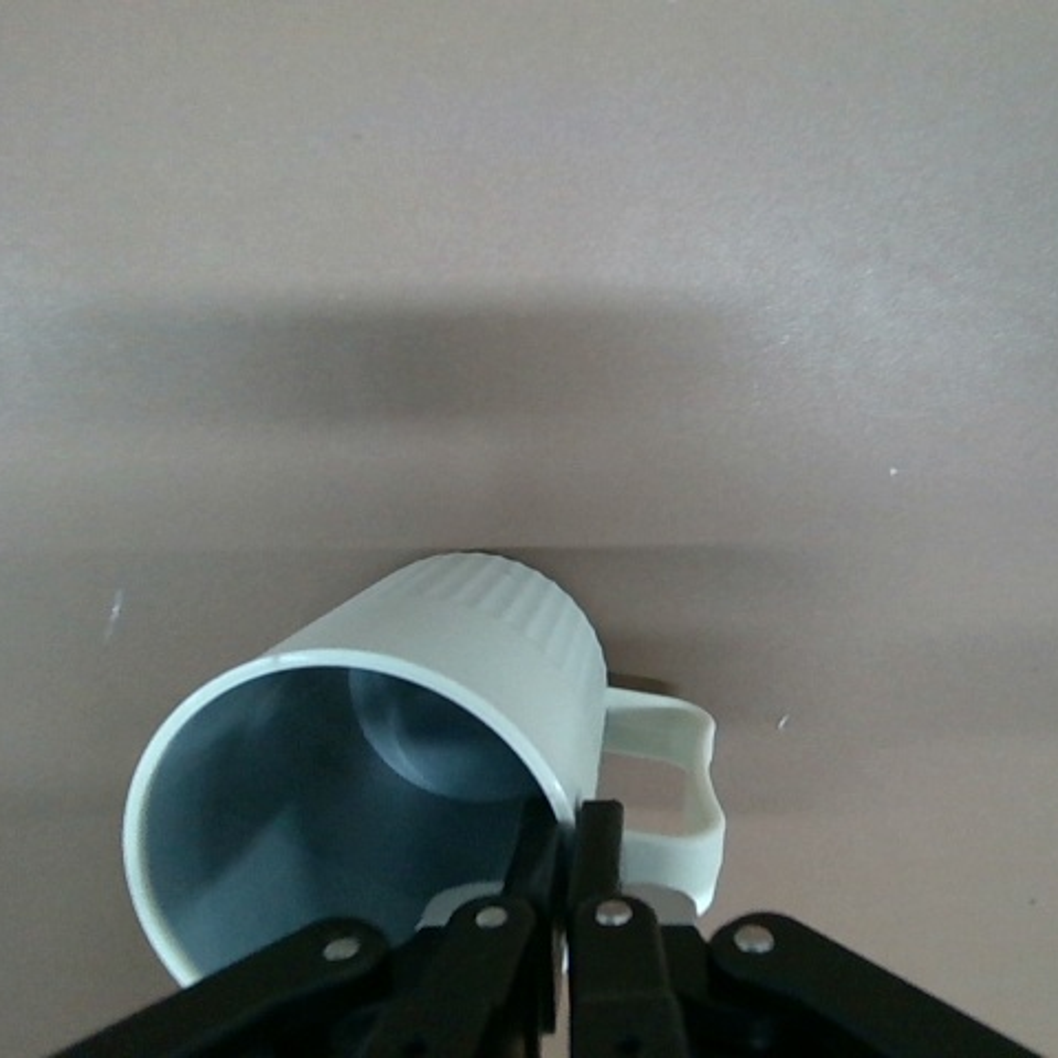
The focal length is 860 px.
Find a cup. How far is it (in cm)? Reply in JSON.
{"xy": [353, 772], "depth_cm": 22.2}
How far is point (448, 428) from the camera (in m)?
0.233
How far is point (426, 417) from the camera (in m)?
0.233
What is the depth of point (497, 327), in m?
0.227
